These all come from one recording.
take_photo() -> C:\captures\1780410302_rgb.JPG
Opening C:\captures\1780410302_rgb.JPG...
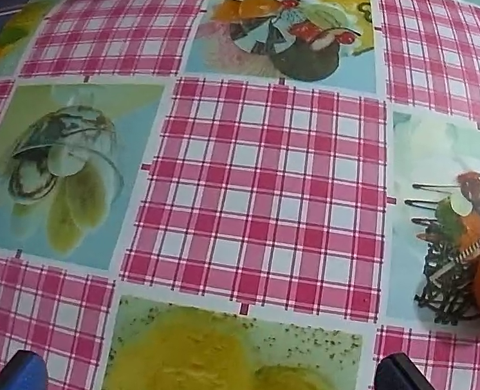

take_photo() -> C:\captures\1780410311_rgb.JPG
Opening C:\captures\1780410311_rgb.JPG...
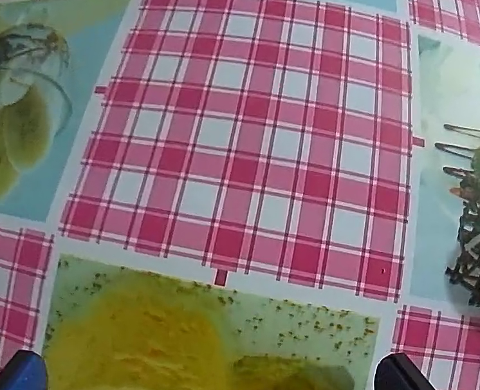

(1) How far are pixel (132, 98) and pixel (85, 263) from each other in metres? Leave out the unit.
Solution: 0.067
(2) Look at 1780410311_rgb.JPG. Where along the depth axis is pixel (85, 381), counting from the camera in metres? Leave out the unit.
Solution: 0.116
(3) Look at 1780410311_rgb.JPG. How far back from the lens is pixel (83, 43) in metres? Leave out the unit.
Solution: 0.159
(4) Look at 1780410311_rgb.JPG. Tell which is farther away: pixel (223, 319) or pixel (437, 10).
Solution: pixel (437, 10)
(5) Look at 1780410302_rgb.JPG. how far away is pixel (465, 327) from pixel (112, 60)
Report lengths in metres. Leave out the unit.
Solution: 0.255
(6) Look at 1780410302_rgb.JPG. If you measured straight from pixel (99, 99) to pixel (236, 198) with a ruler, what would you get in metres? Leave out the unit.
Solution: 0.109
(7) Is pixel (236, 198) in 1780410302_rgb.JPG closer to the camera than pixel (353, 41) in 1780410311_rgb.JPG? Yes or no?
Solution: No
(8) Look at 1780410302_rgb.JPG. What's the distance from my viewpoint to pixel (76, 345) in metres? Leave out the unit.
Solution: 0.166
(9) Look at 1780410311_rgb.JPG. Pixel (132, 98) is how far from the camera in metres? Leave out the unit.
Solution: 0.149
